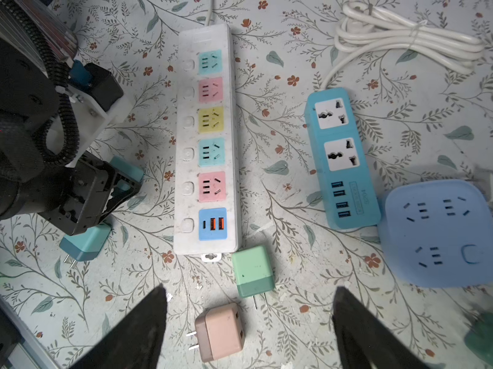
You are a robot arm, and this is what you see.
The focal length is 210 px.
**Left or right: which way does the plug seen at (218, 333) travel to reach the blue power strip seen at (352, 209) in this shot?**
Right.

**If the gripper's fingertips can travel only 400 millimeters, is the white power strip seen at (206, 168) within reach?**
Yep.

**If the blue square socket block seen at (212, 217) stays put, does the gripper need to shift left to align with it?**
Yep.

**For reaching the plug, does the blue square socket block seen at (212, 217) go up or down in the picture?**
Down.

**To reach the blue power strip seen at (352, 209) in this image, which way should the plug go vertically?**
Up.

